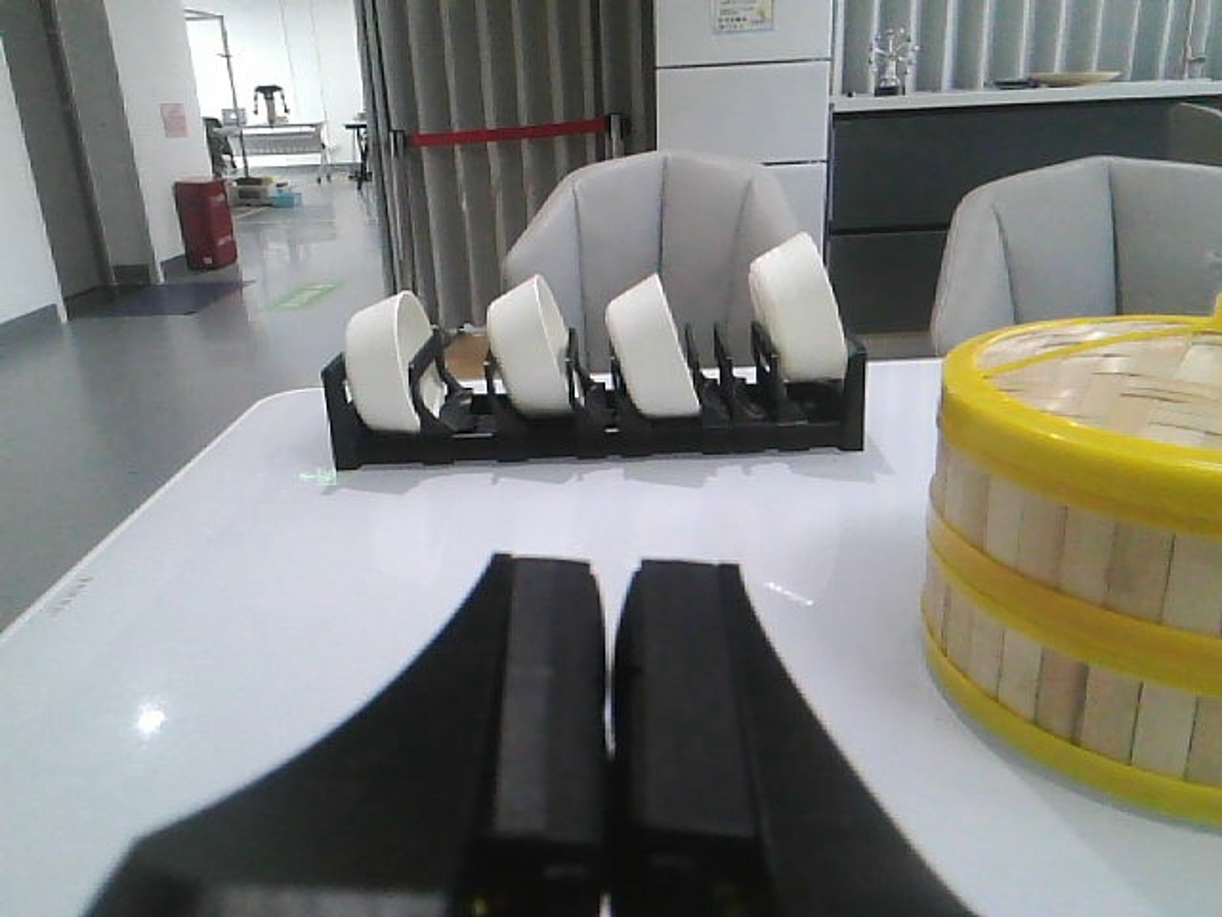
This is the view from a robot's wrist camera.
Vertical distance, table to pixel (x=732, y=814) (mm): 212
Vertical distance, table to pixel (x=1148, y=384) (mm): 152
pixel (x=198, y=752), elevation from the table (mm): 0
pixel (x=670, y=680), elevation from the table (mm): 213
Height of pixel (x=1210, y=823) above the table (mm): 0
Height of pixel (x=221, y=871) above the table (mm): 220
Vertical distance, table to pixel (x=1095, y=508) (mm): 118
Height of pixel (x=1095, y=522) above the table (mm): 113
